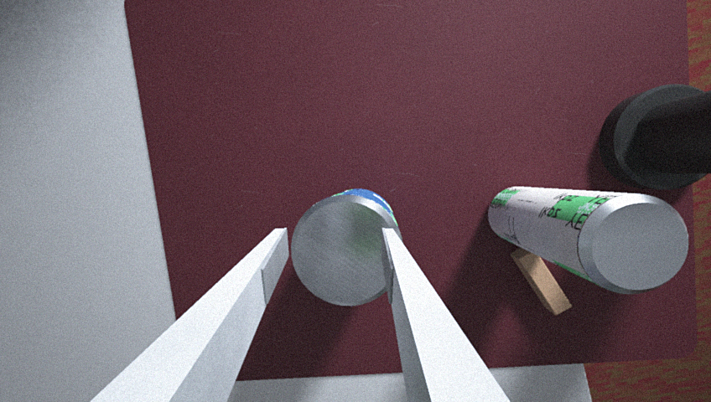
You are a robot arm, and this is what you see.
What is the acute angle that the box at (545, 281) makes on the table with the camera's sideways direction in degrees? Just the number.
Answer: 56
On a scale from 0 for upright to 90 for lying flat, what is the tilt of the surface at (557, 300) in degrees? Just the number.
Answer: 90
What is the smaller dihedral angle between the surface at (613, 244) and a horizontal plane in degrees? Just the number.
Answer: 0
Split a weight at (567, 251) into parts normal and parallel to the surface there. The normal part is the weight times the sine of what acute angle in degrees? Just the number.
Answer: 0
